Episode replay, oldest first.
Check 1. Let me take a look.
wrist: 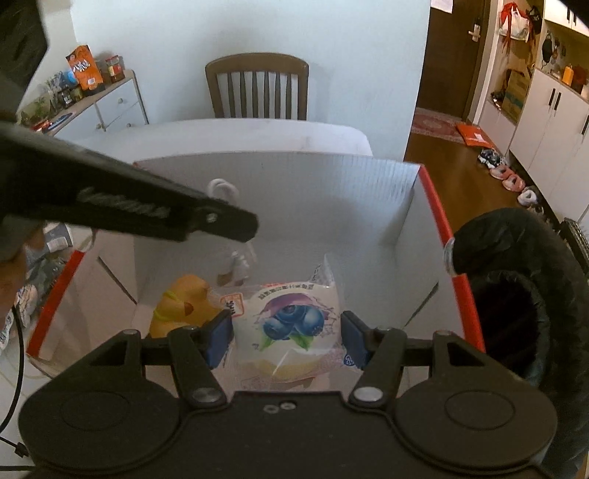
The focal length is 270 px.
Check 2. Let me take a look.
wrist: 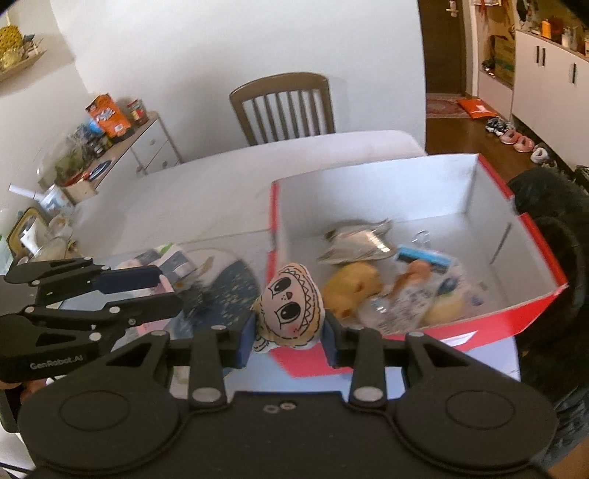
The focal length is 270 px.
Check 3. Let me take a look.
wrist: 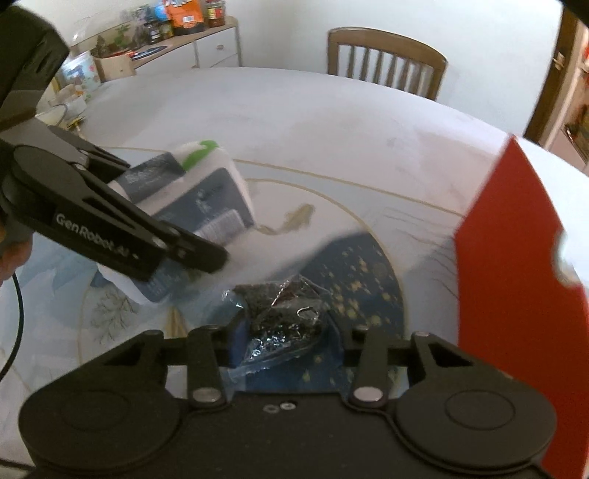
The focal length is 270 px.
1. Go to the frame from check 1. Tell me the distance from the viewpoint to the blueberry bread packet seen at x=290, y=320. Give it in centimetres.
12.6
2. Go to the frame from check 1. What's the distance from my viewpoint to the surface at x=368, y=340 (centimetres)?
9.4
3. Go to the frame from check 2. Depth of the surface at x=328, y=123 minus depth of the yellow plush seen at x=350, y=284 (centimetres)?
79.1
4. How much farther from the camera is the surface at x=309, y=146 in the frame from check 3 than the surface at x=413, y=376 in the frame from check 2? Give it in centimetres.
21.4
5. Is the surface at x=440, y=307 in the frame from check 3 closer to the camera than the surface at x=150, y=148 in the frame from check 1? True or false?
True.
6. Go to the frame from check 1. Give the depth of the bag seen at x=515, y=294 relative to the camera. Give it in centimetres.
28.6
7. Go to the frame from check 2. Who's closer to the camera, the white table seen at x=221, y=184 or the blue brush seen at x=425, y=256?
blue brush
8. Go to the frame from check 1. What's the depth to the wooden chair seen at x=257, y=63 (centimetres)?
89.0
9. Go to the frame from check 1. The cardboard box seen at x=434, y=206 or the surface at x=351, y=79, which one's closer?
cardboard box seen at x=434, y=206
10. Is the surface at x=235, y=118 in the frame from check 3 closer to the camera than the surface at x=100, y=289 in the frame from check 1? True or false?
False.
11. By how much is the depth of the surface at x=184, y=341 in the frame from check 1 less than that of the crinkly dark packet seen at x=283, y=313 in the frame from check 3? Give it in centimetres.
5.2
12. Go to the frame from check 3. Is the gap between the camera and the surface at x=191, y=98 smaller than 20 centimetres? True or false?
False.
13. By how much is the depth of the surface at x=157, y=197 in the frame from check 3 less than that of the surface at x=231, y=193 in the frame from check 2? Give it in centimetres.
36.5
